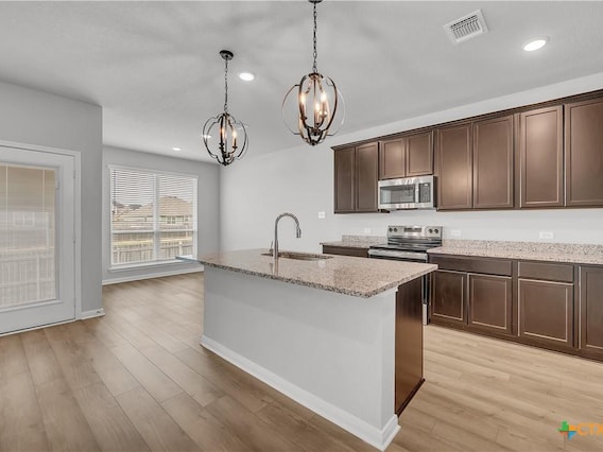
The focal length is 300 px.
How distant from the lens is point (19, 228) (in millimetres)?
3451

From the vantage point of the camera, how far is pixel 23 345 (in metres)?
3.08

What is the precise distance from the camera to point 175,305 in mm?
4501

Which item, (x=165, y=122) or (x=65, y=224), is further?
(x=165, y=122)

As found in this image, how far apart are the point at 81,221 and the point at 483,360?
4802 mm

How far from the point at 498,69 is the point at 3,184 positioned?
5324 mm

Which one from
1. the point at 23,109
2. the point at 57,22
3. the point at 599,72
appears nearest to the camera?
the point at 57,22

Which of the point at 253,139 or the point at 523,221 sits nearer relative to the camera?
the point at 523,221

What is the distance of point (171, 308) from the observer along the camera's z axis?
434cm

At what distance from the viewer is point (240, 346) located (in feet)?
8.61

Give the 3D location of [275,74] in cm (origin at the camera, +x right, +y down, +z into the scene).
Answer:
(-26, -155, 305)

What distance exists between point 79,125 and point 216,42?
2.49 m

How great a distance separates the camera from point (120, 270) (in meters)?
6.15

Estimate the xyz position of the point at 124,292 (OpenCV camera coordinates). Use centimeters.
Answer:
(-310, 116, 533)

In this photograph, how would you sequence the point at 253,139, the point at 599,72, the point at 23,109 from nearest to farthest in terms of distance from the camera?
the point at 599,72
the point at 23,109
the point at 253,139

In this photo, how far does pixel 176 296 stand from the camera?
498 cm

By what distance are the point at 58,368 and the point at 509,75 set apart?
501 cm

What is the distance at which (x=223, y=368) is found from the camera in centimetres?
256

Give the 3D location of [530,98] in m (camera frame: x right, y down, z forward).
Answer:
(2.60, -1.45, 3.31)

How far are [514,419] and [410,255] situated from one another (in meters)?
1.96

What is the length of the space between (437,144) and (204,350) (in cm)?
360

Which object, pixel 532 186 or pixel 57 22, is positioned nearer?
pixel 57 22

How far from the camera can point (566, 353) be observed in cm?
275
